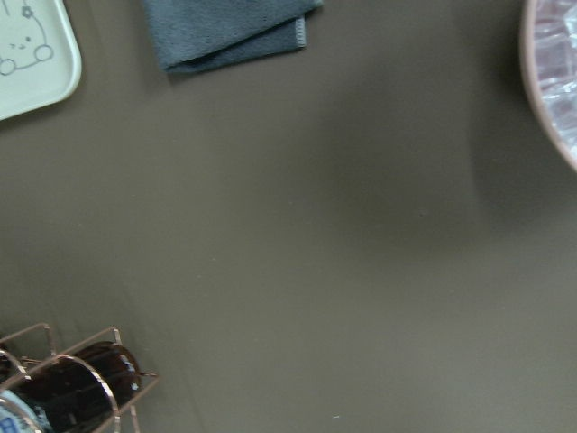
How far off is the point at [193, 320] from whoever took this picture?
Relative to the camera, the point at [193, 320] sits at a depth of 38.7 centimetres.
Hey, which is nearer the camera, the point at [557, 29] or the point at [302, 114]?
From the camera's viewpoint, the closer of the point at [557, 29] and the point at [302, 114] is the point at [557, 29].
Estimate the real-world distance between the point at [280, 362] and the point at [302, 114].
The distance separating the point at [280, 362] and the point at [302, 114] is roughly 22.0 centimetres.
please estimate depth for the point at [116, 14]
The range from the camera to the point at [116, 14] is 32.8 centimetres.
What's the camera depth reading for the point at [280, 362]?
The camera depth at the point at [280, 362] is 37.8 centimetres.
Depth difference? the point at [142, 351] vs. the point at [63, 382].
The point at [142, 351] is more remote from the camera than the point at [63, 382] by 7.3 centimetres.
